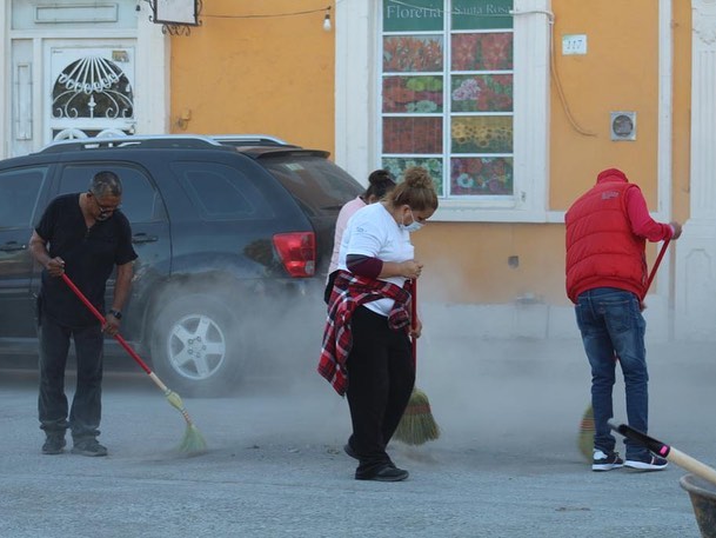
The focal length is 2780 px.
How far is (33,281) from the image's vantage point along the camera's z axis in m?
21.1

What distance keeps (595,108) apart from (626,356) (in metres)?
12.1

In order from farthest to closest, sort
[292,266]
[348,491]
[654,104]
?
1. [654,104]
2. [292,266]
3. [348,491]

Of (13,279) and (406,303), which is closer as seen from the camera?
(406,303)

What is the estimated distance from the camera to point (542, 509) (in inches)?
514

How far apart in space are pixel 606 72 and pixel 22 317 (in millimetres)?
7830

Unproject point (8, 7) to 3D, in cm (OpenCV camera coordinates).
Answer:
(-378, -282, 3005)

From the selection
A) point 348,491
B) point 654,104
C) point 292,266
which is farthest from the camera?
point 654,104

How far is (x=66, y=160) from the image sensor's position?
21567 millimetres

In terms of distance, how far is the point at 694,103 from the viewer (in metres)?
26.2

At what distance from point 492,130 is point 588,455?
12.3m

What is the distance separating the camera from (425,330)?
25962mm

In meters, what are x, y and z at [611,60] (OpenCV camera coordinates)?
(2.45, -2.01, 26.76)

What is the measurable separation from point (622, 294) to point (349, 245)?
169cm

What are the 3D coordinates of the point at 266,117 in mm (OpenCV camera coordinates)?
(-945, -1564, 28627)

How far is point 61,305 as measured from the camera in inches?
635

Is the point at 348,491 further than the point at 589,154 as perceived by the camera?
No

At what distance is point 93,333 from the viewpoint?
16.3m

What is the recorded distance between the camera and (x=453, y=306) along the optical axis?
27.5m

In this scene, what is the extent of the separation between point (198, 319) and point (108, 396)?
1.16 m

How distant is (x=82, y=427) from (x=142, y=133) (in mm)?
13195

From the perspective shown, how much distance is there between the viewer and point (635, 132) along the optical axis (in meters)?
26.7

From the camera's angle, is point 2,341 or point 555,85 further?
point 555,85
